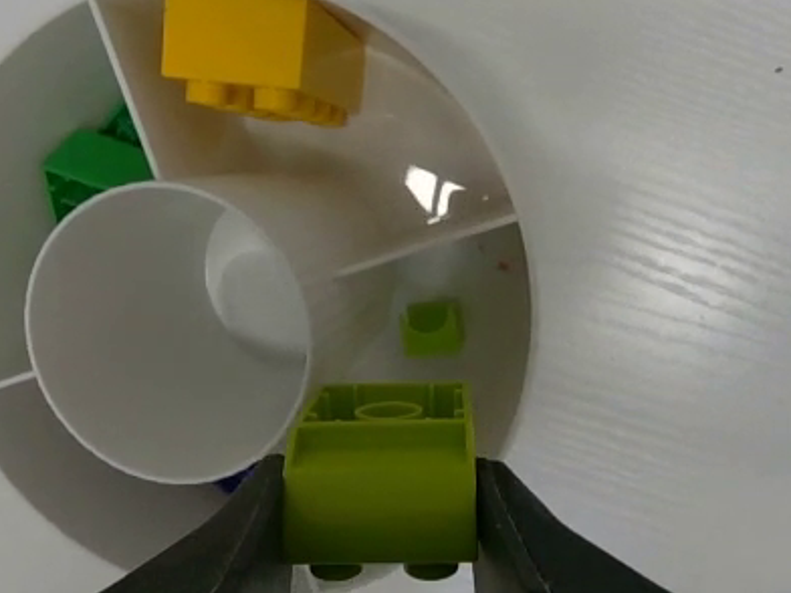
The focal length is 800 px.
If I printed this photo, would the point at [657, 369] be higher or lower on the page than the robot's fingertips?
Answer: higher
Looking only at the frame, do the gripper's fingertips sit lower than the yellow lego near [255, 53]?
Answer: yes
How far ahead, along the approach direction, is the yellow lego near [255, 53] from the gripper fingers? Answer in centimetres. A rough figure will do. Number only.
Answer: 8
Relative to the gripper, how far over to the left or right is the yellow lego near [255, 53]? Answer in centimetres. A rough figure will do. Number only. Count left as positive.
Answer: +3
